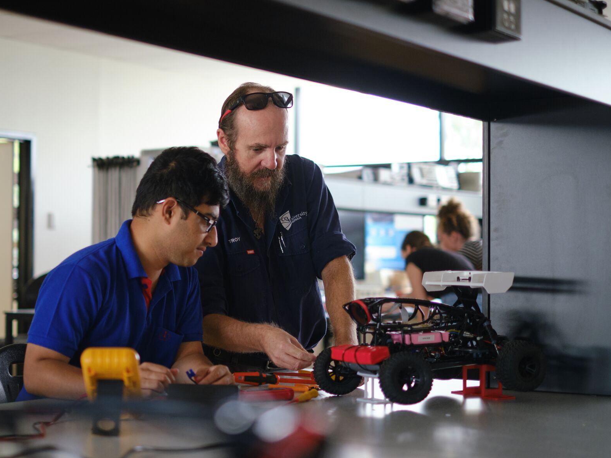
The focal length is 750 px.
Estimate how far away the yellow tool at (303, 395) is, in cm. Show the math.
Edge pixels: (292, 402), (318, 390)
True size across the line of sight ≈ 5.3 cm
Apparent size = √((318 − 292)² + (402 − 390)²) = 29 px
Depth = focal length × true size / apparent size = 750 × 5.3 / 29 = 137.1 cm
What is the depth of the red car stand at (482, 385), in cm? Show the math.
Edge pixels: (452, 393), (513, 396)
True size across the line of sight ≈ 11.8 cm
Apparent size = √((513 − 452)² + (396 − 393)²) = 61 px
Depth = focal length × true size / apparent size = 750 × 11.8 / 61 = 145.1 cm
